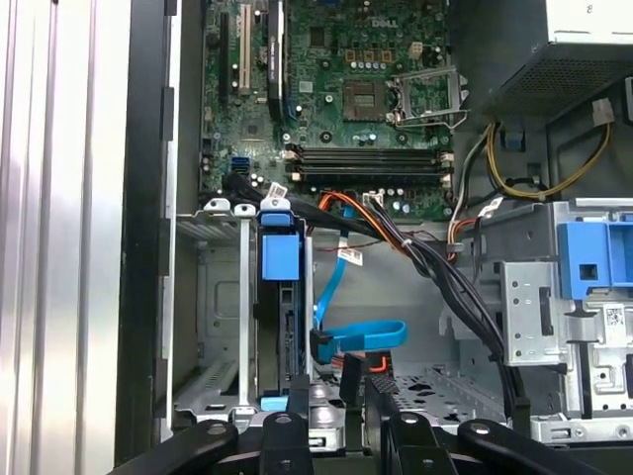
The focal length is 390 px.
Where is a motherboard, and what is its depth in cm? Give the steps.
Position in the image: (330, 93)
Opposite edges: (203, 104), (456, 111)
Apparent span = √((456 - 203)² + (111 - 104)²) = 253 px
True span ≈ 24.1 cm
Distance from the camera = focal length · true span / apparent span = 390 · 24.1 / 253 = 37.2 cm
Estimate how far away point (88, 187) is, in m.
0.384
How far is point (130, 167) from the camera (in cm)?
21.2
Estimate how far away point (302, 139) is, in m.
0.380
